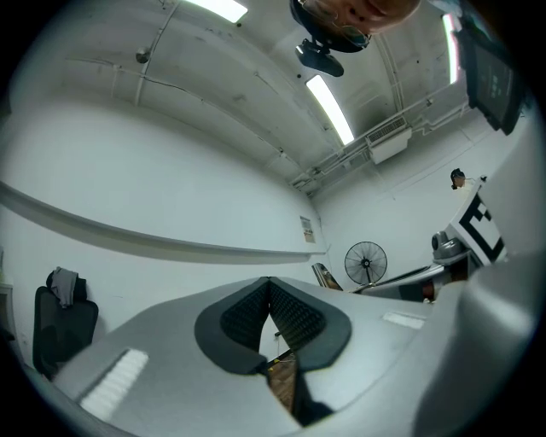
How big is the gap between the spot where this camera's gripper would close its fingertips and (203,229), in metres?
1.24

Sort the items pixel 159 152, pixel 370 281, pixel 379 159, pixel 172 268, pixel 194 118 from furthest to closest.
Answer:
1. pixel 379 159
2. pixel 370 281
3. pixel 194 118
4. pixel 159 152
5. pixel 172 268

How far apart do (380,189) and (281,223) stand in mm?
2457

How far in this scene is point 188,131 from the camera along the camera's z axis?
1424 millimetres

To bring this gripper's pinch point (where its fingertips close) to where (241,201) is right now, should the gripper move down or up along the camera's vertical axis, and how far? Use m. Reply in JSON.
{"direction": "up", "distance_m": 0.270}

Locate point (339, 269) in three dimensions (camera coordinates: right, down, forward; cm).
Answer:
(156.6, 120.0, 265.6)

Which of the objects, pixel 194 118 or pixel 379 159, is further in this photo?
pixel 379 159

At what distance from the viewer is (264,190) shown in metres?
2.14

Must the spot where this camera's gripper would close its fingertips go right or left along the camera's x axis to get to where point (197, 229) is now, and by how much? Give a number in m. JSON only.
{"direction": "left", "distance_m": 0.706}

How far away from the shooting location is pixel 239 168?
1.91m

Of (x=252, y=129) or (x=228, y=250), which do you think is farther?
(x=252, y=129)

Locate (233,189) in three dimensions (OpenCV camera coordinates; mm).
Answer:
(-510, -363, 1639)

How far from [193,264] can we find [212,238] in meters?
0.31

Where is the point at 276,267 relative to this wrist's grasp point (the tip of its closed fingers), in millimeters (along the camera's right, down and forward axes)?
(64, 697, 1738)

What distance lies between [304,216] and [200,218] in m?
2.16

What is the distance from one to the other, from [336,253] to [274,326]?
214.4 centimetres

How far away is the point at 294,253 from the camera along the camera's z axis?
2.16 metres

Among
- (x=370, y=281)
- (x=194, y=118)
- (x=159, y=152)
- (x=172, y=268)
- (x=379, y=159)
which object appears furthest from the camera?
(x=379, y=159)

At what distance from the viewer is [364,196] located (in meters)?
2.62

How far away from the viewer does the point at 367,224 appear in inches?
97.89

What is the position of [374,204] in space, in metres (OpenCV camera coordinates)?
(2.301, -0.294, 2.458)

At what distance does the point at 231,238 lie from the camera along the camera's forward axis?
133.8 centimetres

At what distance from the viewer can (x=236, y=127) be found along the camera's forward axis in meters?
1.72

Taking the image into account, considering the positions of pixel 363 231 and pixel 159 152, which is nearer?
pixel 159 152

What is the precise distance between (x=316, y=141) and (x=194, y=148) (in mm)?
2202

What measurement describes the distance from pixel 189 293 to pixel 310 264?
2.22m

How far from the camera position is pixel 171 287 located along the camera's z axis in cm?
86.2
